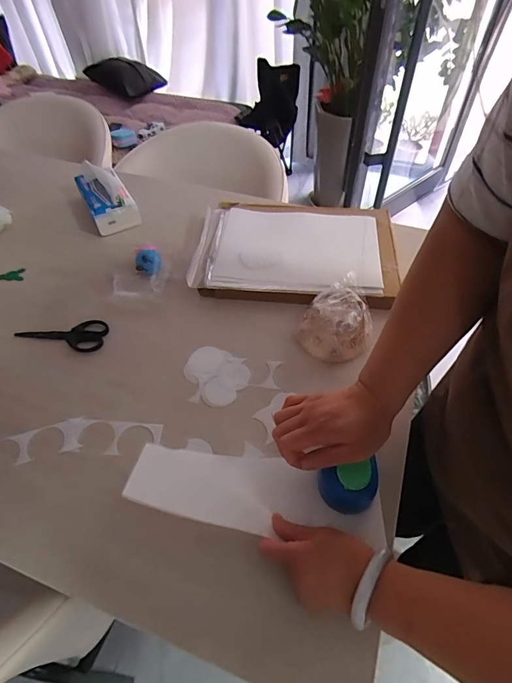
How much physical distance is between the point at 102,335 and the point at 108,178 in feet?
1.123

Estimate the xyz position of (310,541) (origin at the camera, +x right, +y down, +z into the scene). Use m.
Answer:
(0.054, 0.200, 0.396)

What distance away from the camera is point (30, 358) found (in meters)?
0.627

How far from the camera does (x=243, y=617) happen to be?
1.334 ft

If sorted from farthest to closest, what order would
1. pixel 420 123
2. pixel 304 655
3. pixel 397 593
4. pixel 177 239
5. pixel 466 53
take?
1. pixel 420 123
2. pixel 466 53
3. pixel 177 239
4. pixel 304 655
5. pixel 397 593

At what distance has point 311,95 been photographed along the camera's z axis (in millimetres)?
1839

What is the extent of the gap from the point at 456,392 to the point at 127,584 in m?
0.427

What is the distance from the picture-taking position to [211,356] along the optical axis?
24.24 inches

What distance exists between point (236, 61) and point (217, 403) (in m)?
2.099

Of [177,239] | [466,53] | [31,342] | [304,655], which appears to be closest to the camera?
[304,655]

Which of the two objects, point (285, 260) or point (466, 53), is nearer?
point (285, 260)

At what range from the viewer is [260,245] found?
747 millimetres

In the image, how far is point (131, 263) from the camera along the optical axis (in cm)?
74.0

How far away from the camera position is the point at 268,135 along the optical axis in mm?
1858

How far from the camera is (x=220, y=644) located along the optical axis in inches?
15.38

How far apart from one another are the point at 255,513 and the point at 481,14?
7.018 ft

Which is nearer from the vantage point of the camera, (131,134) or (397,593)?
(397,593)

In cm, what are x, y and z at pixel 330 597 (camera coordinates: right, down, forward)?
(7.1, 24.5, 37.9)

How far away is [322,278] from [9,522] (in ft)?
1.830

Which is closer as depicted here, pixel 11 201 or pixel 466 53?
pixel 11 201

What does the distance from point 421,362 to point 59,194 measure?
871 mm

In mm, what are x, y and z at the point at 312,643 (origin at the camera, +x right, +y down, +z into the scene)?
(56, 300, 393)

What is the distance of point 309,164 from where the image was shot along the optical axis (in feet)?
7.030
